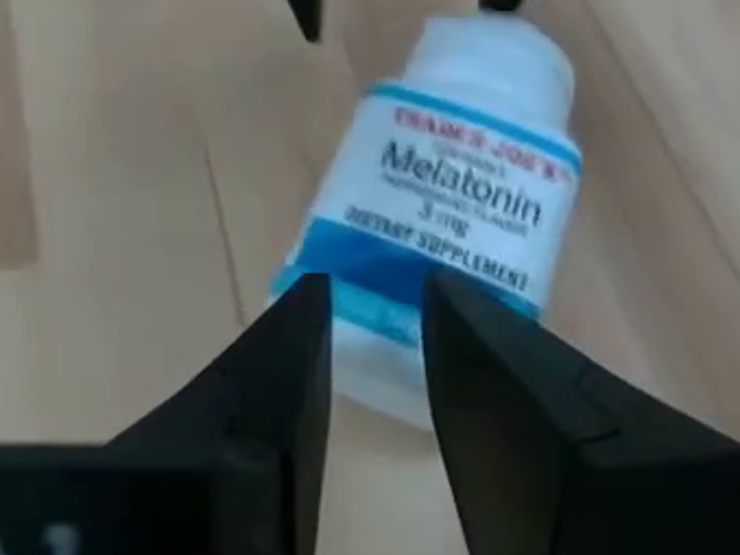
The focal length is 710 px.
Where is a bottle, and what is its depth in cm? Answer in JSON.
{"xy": [446, 195], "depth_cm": 13.3}
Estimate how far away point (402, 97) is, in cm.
14.4
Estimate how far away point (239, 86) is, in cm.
19.4
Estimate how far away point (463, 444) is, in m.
0.091
